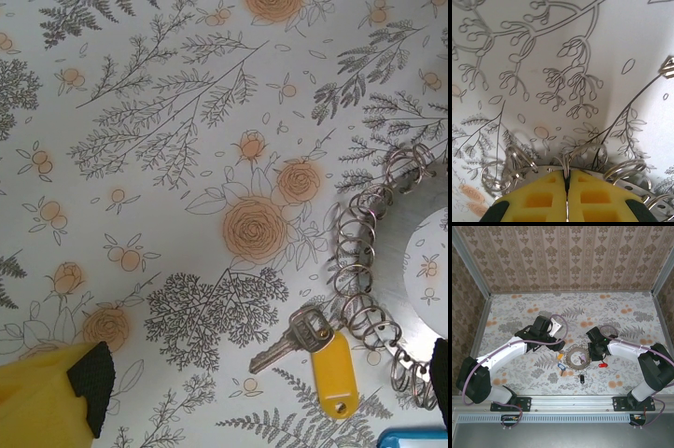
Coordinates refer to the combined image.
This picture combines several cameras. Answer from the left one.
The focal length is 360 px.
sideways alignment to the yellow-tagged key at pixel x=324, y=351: 32 mm to the right
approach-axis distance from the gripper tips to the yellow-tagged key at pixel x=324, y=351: 87 mm
